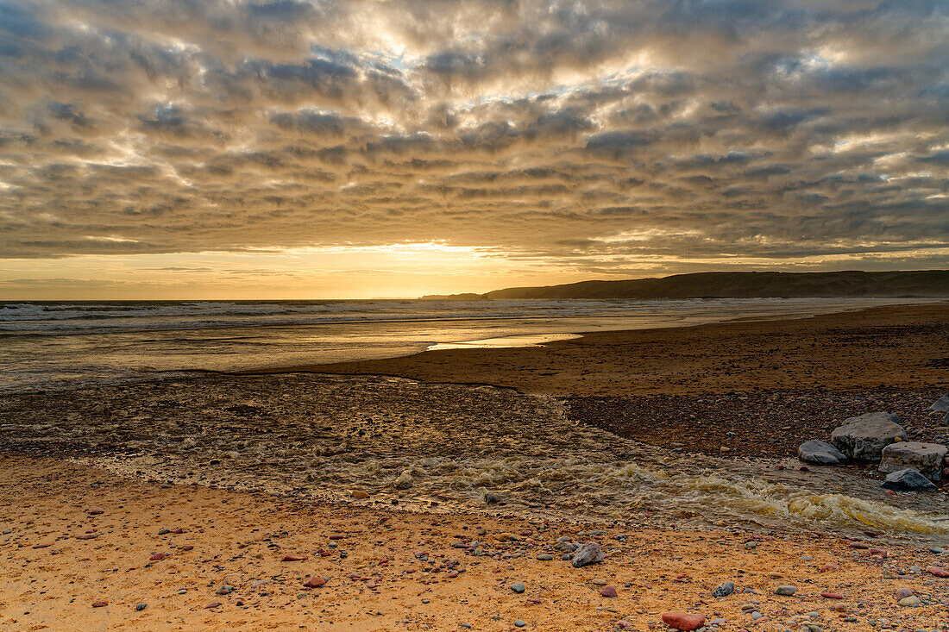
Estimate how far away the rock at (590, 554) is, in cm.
500.8
